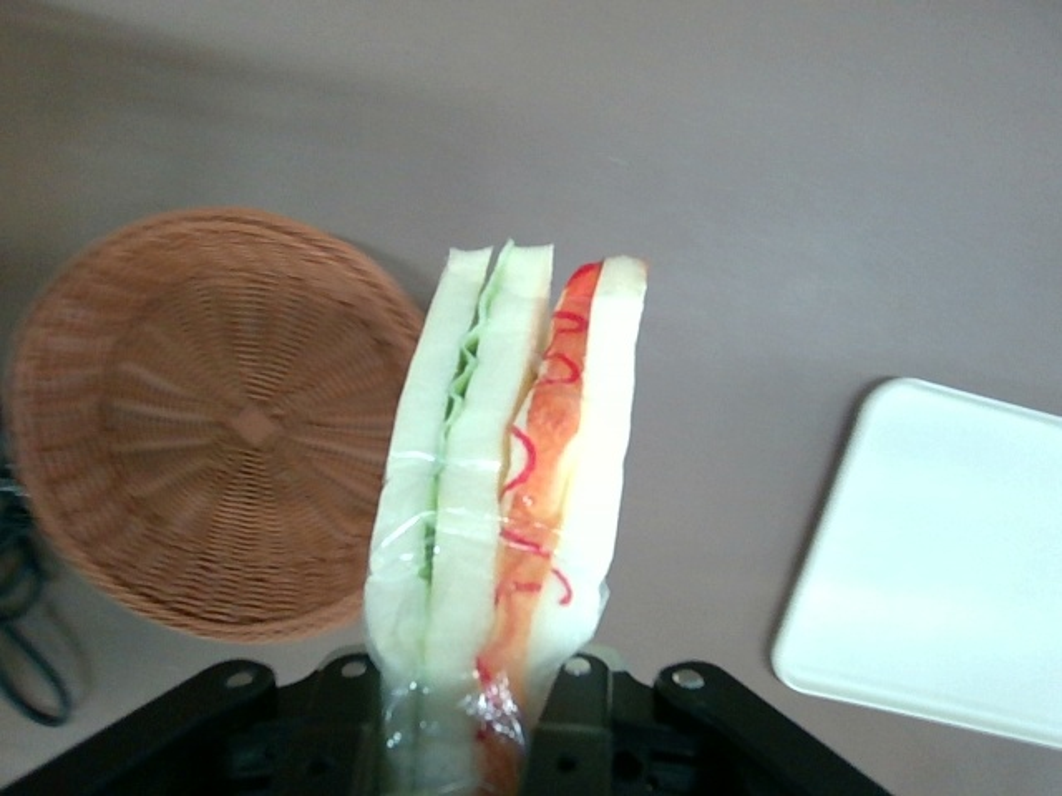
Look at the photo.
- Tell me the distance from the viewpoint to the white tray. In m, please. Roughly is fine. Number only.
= 0.51
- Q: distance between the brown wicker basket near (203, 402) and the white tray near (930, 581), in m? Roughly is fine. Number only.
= 0.57
